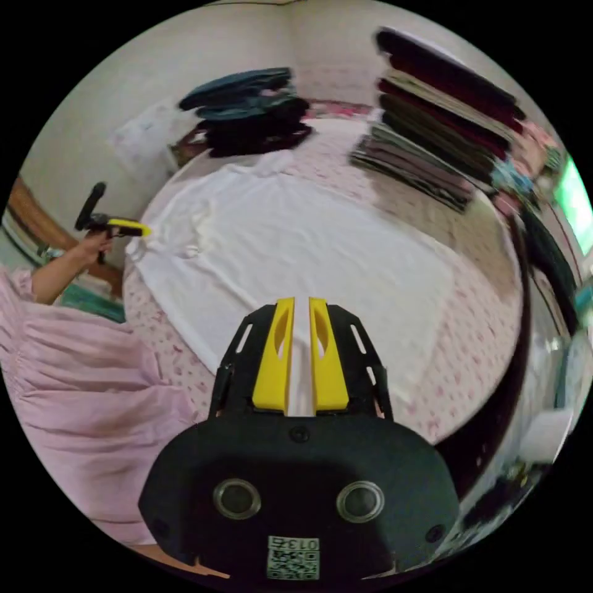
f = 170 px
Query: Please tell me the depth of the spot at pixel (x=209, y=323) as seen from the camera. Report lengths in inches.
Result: 11.5 inches from the camera.
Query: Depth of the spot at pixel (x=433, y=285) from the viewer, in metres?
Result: I'd say 0.270 metres.
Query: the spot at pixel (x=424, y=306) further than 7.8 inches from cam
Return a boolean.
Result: True
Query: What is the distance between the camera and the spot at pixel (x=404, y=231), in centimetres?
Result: Looks like 32.3 centimetres.
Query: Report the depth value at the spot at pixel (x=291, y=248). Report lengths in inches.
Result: Approximately 13.0 inches.
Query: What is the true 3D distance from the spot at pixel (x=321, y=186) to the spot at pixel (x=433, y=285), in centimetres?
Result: It's about 36.3 centimetres.
